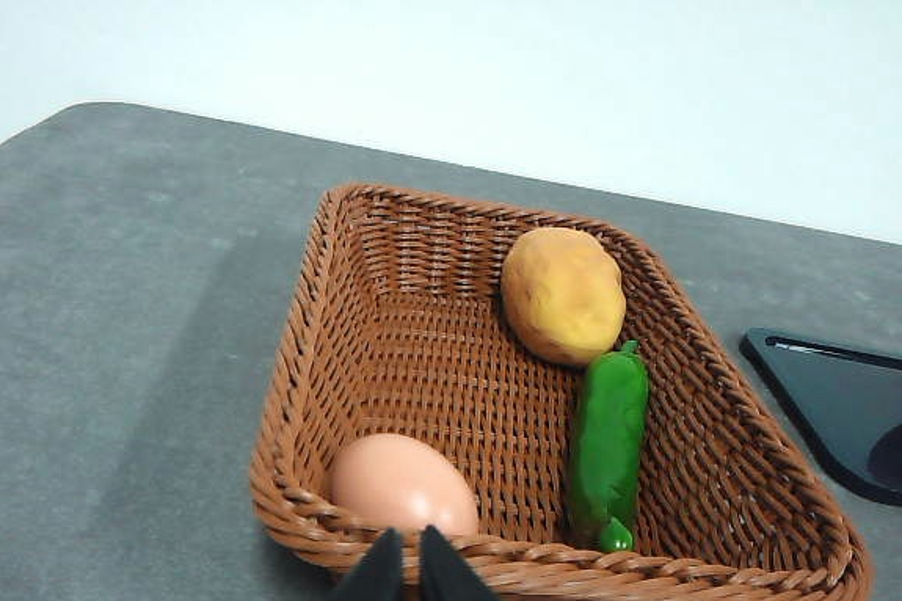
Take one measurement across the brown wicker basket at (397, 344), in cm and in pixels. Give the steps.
Physical size ~ 19.8 cm
Edge pixels: (279, 355), (824, 488)
Size in the image = sqrt((824 - 279)**2 + (488 - 355)**2) = 561 px
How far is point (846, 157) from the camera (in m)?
0.700
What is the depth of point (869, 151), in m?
0.695
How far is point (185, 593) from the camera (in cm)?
24.3
